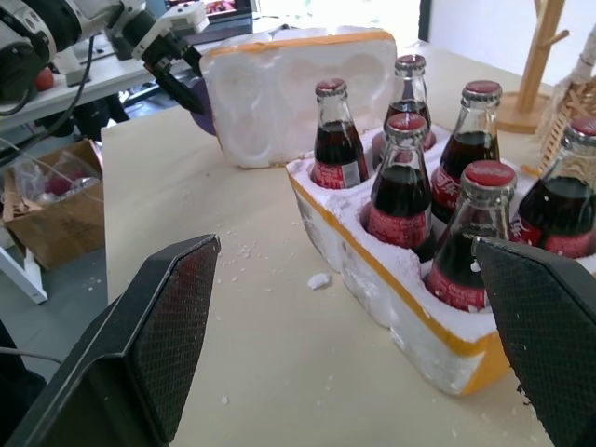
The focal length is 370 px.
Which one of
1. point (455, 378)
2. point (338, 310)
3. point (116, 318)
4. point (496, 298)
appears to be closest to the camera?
point (116, 318)

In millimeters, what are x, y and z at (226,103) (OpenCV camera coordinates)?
(-91, -163, 498)

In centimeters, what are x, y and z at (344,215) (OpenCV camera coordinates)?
(4.4, -0.7, 31.9)

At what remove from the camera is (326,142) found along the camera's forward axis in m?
0.338

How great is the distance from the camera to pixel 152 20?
0.468 meters

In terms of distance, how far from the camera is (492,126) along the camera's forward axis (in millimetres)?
282

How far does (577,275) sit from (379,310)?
0.839 feet

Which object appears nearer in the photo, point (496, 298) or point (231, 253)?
point (496, 298)

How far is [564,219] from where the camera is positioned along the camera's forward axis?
0.244 metres

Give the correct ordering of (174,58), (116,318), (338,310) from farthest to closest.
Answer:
(174,58) > (338,310) > (116,318)

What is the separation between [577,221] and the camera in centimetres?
24.2

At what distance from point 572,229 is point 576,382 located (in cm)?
23.0

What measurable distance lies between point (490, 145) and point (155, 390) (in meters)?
0.300

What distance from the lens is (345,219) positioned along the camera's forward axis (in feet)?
1.032

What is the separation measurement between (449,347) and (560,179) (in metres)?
0.133

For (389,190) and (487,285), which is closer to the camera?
(487,285)

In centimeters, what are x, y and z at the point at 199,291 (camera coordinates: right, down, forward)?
(-2.2, 1.6, 8.6)

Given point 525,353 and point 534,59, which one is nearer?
point 525,353

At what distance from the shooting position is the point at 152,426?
6.3cm

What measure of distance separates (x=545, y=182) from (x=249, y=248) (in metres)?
0.305

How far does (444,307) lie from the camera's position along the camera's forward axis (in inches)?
9.34

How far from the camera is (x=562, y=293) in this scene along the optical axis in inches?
2.66

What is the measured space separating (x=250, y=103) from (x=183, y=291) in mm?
461
